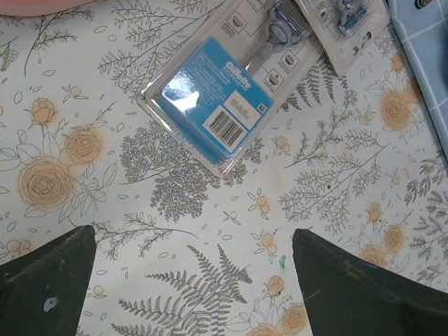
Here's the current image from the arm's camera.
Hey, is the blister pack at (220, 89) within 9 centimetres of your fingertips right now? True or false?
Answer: false
